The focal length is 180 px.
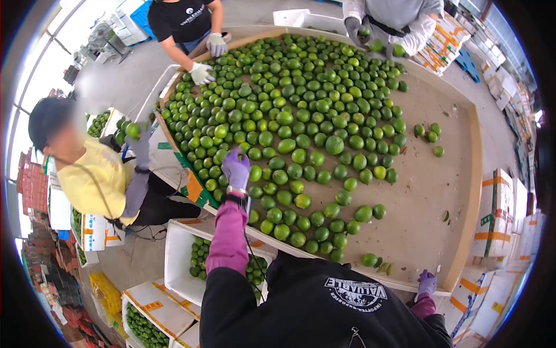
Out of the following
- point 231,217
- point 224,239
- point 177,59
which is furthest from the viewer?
point 177,59

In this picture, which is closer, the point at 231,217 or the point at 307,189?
the point at 231,217

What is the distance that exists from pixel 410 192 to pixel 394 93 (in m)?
0.457

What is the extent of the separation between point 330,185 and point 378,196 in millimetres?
196

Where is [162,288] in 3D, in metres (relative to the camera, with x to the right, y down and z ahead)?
(-0.877, 0.911, 0.906)

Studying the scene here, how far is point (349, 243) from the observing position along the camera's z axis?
1.846 feet

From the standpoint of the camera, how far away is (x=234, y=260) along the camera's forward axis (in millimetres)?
344

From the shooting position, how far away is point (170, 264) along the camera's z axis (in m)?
0.759

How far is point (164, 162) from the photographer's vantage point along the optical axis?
791 mm

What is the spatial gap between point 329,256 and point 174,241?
76.0 centimetres

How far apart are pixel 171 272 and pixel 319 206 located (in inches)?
35.33

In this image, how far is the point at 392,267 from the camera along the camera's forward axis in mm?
503

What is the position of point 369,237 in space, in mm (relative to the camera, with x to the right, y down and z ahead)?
(338, 250, 554)

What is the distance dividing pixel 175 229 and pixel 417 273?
1145 millimetres

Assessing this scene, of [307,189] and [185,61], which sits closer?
[307,189]

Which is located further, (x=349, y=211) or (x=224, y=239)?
(x=349, y=211)

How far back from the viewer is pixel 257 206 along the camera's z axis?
0.629 m

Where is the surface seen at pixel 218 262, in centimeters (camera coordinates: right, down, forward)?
(-12.1, 19.5, 31.8)

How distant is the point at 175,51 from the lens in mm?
684

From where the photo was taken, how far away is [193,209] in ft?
5.304

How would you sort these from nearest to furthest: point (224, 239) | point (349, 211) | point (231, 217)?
point (224, 239), point (231, 217), point (349, 211)

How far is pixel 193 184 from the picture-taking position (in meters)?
0.635

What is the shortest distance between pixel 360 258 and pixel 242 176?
508 millimetres
